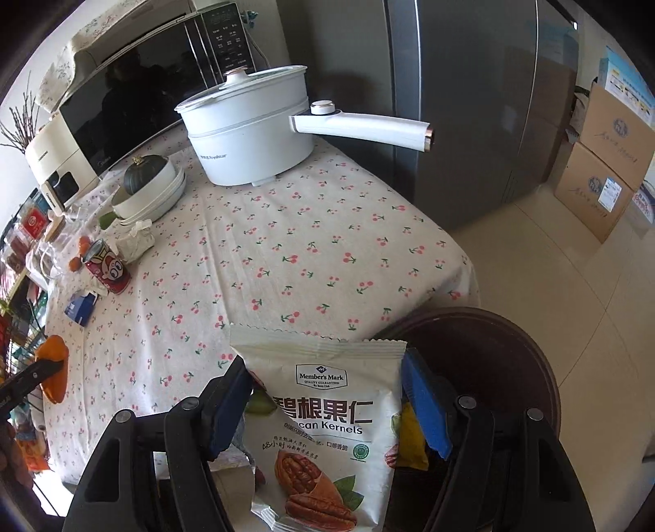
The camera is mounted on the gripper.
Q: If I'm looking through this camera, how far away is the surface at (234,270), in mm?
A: The camera is 286 mm from the surface at (234,270).
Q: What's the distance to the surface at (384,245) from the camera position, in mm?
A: About 275 mm from the camera.
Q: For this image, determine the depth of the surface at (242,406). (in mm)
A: 89 mm, roughly.
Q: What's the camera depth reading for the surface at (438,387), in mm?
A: Estimated at 81 mm.
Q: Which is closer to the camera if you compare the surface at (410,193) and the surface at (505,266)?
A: The surface at (410,193) is in front.
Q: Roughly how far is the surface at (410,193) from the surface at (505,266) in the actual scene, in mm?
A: About 371 mm, straight-line.
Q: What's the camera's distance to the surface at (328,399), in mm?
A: 97 mm, roughly.
